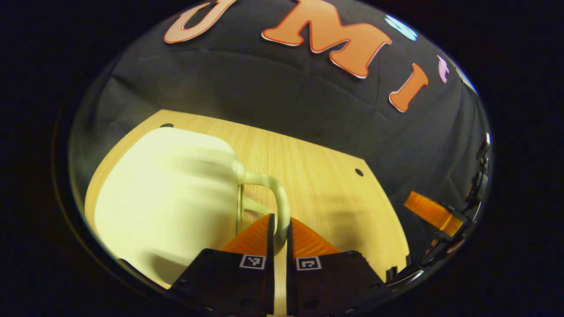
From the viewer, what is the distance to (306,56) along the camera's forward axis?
33.5 centimetres

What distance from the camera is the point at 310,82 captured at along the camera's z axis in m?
0.416

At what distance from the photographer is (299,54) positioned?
337mm
